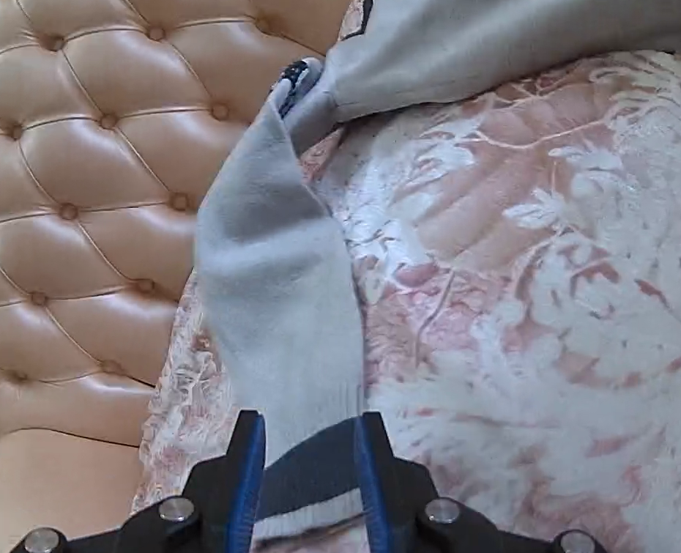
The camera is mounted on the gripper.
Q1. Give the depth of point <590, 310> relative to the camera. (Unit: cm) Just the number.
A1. 11.4

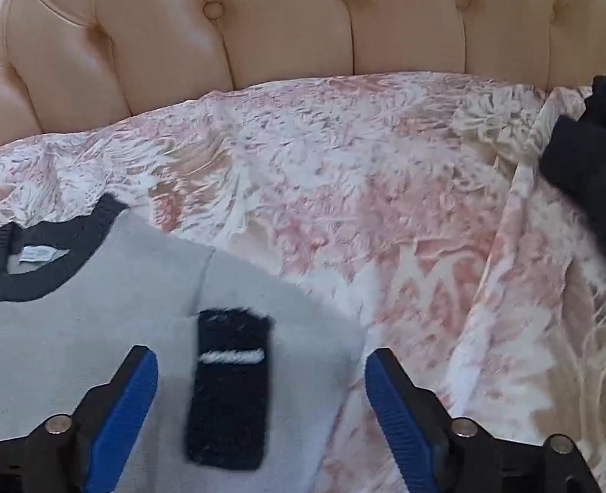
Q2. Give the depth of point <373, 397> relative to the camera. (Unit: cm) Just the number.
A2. 10.4

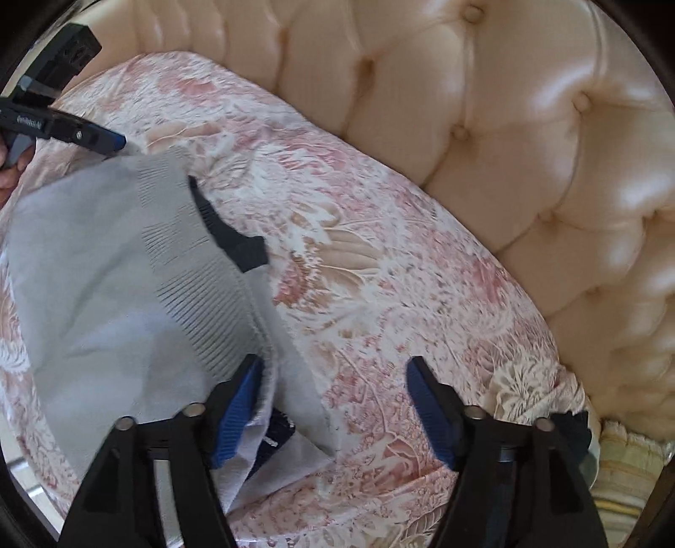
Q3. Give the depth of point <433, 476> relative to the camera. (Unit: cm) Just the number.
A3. 16.6

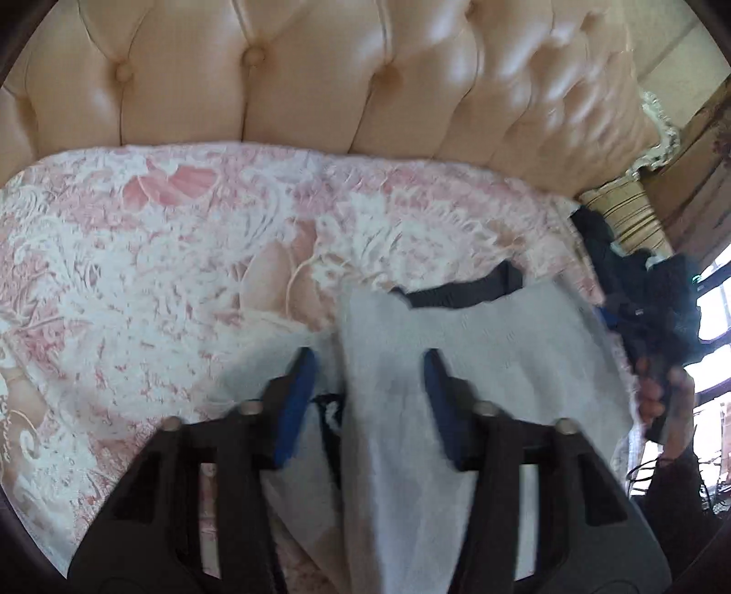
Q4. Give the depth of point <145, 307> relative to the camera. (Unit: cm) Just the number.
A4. 11.4

